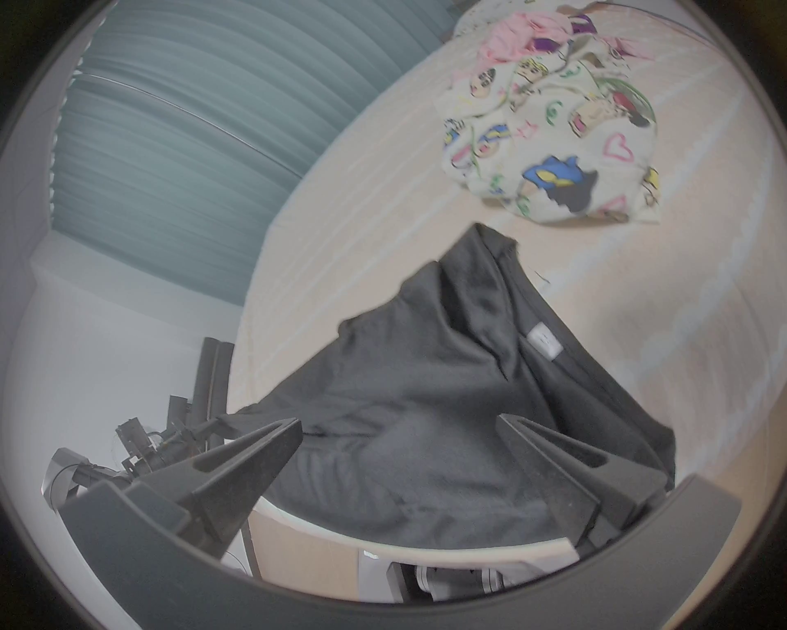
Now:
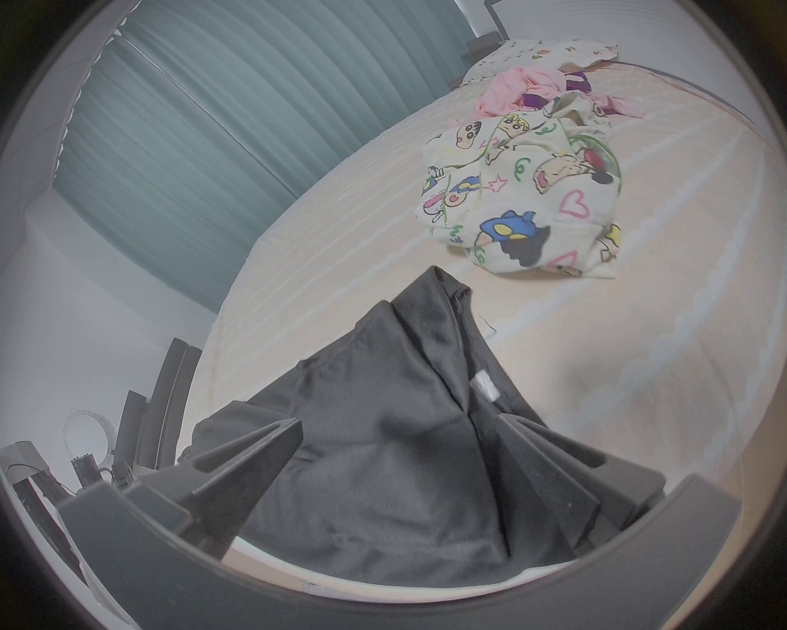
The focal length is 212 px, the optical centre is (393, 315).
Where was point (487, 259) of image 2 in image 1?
[532, 208]
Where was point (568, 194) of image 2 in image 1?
[610, 137]
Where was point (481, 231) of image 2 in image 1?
[524, 179]
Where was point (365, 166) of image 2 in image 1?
[370, 132]
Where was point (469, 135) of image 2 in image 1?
[484, 84]
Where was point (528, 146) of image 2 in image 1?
[555, 90]
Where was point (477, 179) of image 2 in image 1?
[505, 126]
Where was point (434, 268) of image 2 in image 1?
[476, 225]
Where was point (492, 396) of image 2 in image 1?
[553, 351]
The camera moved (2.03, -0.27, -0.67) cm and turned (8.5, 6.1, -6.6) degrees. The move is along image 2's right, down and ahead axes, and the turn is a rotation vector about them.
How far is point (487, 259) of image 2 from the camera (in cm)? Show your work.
Match in image 1: (532, 208)
Lens distortion: too large to triangulate
Depth by eye ≈ 15.4 cm
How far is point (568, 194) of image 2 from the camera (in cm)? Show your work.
Match in image 1: (610, 137)
Lens distortion: too large to triangulate
Depth by eye ≈ 9.9 cm
